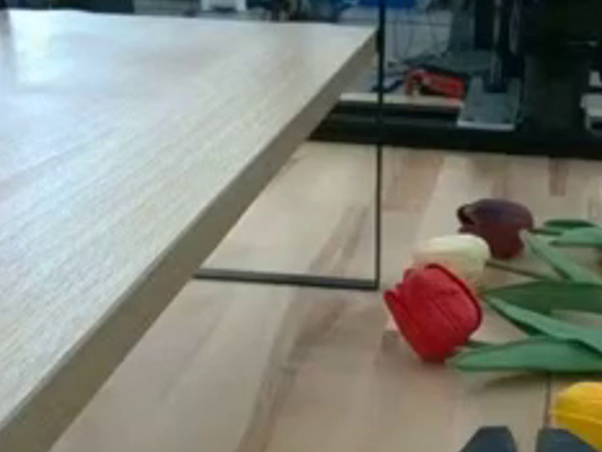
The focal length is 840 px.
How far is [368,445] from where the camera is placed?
0.34 metres

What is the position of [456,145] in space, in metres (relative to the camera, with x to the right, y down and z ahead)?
(0.131, -0.067, 0.703)

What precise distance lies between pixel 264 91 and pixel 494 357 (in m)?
0.17

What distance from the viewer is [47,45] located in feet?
1.29

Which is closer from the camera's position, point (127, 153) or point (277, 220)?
point (127, 153)

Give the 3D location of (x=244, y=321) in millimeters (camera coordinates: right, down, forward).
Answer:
(-28, 50, 445)

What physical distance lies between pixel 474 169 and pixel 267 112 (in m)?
0.40

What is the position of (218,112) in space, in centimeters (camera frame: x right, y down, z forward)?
(-2.5, -3.6, 28.8)

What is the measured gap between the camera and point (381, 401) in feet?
1.21

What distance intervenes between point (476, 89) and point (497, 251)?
303 millimetres

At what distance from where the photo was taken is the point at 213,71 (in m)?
0.35

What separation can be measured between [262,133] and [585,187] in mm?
418

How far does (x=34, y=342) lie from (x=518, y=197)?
0.49m

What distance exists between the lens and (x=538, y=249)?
486mm

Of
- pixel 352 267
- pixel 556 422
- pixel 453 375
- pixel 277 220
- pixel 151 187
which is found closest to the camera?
pixel 151 187

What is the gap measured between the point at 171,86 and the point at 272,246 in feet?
0.73

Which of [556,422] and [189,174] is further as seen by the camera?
[556,422]

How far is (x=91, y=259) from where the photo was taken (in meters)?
0.18

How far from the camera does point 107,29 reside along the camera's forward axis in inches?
16.84

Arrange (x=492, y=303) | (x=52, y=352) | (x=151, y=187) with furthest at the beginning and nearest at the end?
(x=492, y=303)
(x=151, y=187)
(x=52, y=352)

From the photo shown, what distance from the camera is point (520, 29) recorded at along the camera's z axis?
691mm

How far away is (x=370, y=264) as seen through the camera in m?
0.51

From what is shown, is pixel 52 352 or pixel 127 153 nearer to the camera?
pixel 52 352
